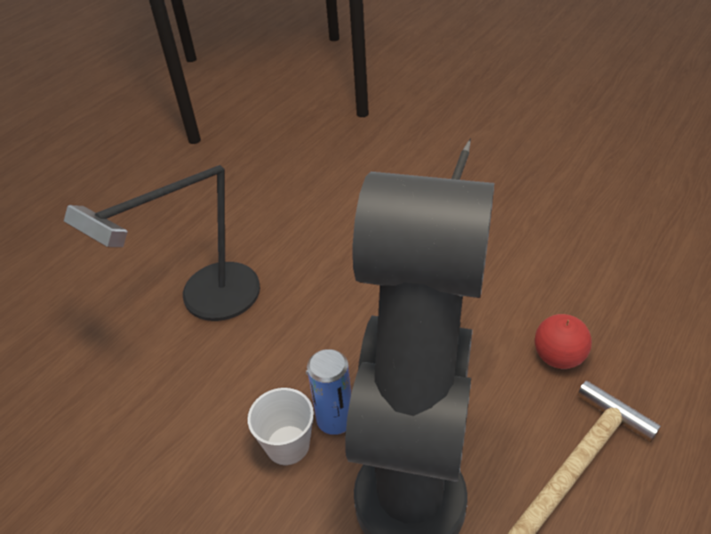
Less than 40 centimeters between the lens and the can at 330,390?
no
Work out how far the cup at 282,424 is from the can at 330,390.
In the real scene, the cup at 282,424 and the can at 330,390 are separated by 13.0 centimeters, point to point.
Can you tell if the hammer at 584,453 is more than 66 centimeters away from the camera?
yes
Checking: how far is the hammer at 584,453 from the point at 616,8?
Taking depth into account, the hammer at 584,453 and the point at 616,8 are 139.4 centimeters apart.
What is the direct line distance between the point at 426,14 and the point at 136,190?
As the crow flies, the point at 426,14 to the point at 136,190 is 97.4 centimeters.
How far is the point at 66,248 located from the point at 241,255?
The actual distance between the point at 66,248 and the point at 241,255 is close to 33.8 centimeters.
